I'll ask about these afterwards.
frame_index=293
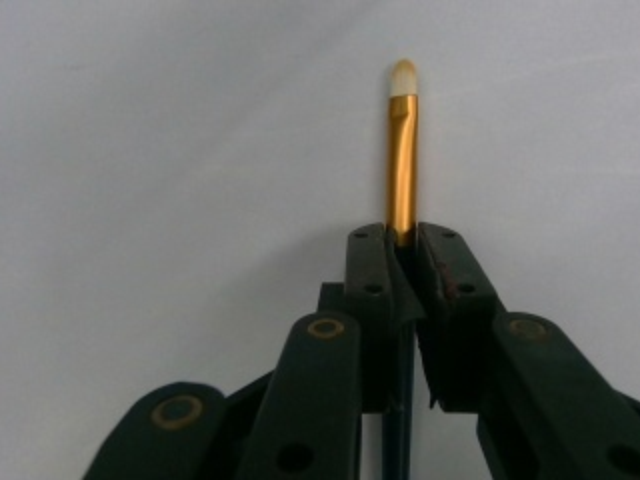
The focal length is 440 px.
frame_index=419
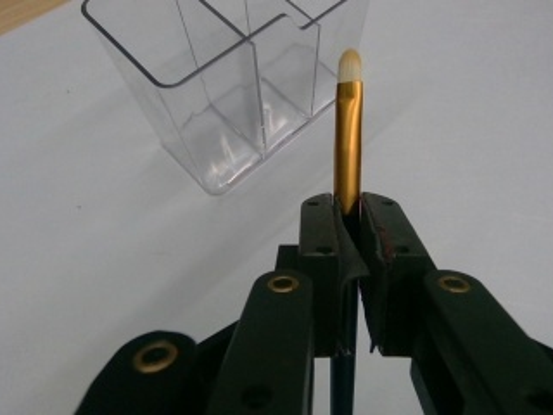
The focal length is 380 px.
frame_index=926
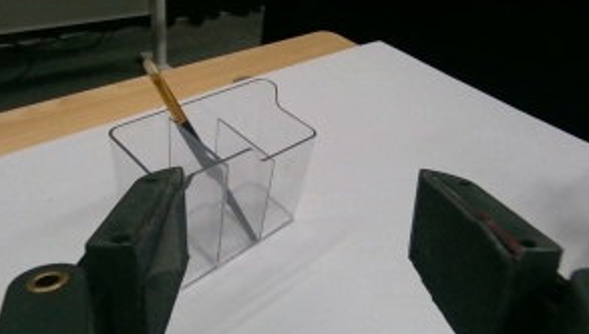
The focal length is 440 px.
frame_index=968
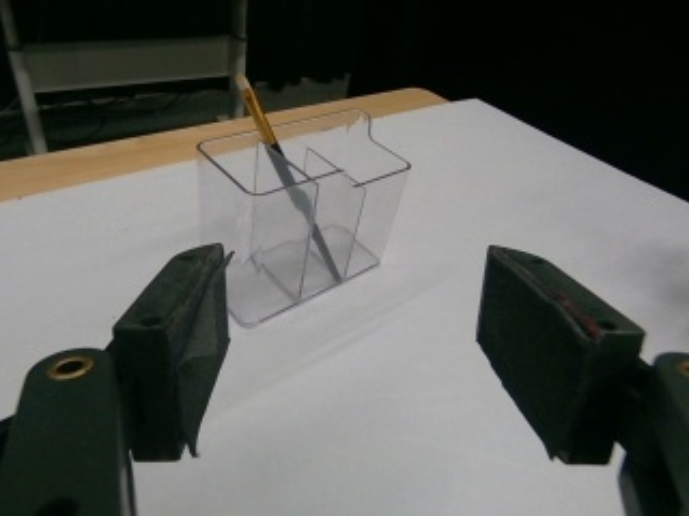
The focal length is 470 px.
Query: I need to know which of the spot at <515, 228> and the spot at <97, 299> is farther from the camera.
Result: The spot at <515, 228>.
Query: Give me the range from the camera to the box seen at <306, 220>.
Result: 26.6 centimeters.
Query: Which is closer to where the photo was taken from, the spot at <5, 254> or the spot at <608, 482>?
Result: The spot at <608, 482>.
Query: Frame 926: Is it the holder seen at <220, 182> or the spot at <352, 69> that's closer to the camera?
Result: The holder seen at <220, 182>.
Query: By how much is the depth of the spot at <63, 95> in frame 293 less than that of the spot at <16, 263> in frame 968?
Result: 18.9 centimeters.
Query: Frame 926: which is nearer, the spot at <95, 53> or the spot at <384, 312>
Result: The spot at <384, 312>.
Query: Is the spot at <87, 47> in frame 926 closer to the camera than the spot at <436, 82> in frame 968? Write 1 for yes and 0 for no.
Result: 0
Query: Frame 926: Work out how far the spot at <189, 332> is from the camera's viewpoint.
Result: 26.5 centimeters.
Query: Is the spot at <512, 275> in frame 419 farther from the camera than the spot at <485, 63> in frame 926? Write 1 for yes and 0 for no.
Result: 0
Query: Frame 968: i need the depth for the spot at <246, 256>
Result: 25.5 centimeters.
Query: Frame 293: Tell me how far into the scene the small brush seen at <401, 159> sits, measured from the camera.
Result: 10.2 centimeters.
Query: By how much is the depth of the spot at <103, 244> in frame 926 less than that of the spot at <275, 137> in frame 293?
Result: 4.0 centimeters.
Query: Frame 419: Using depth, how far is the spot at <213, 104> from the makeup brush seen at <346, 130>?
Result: 8.5 centimeters.
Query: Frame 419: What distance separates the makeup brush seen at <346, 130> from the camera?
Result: 10.2 centimeters.
